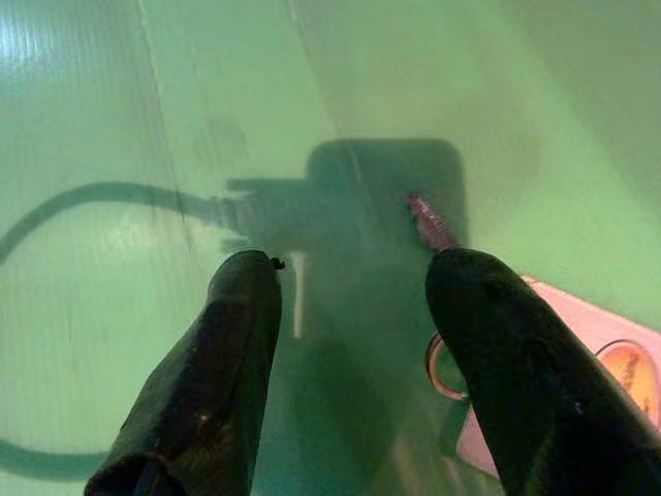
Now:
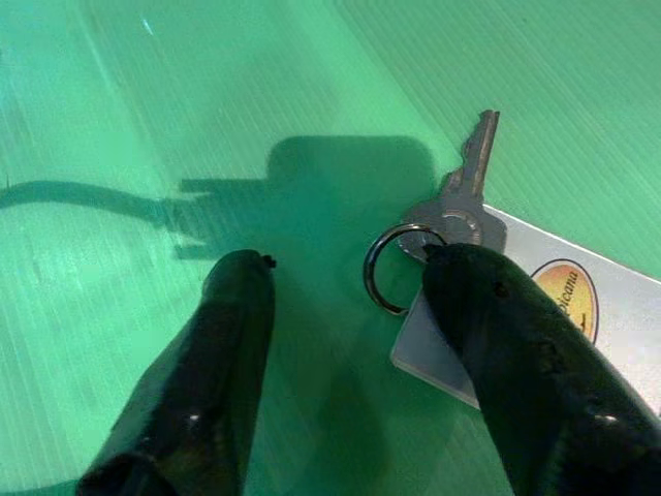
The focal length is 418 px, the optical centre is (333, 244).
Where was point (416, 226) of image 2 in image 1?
moved
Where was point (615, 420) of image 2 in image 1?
on the gripper
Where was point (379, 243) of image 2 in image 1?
moved
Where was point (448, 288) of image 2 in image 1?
on the gripper
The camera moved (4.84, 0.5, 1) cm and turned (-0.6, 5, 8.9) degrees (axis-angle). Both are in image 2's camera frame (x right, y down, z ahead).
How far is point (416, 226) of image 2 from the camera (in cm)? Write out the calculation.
Match in image 1: it moved, so can't triangulate
Estimated depth ≈ 10.9 cm
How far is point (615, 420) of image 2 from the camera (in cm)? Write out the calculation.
Match in image 1: it moves with the camera, so can't triangulate
Estimated depth ≈ 5.7 cm
